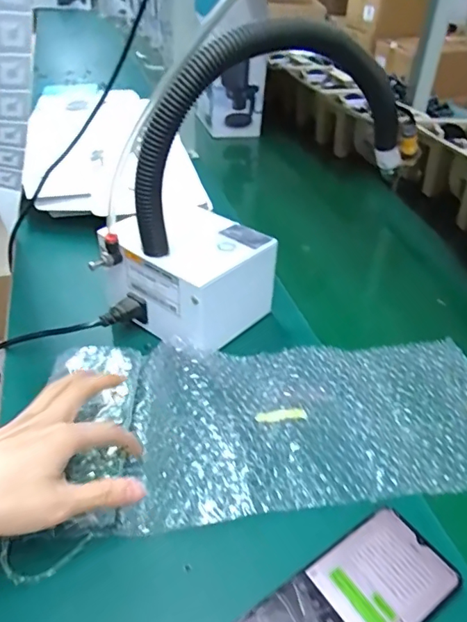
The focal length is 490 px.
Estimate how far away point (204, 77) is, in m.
0.481
